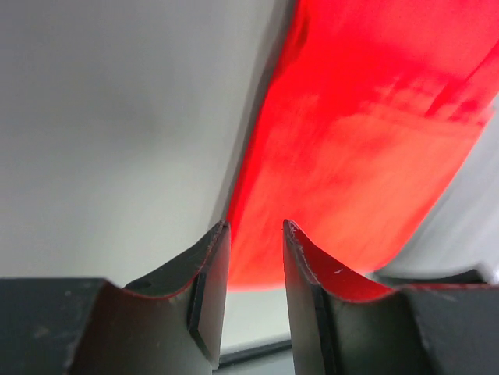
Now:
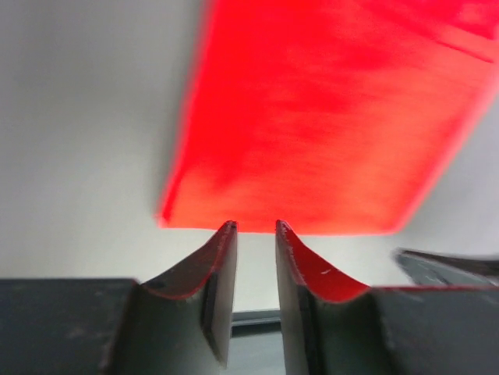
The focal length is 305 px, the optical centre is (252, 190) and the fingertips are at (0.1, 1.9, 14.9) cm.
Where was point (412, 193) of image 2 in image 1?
[409, 227]
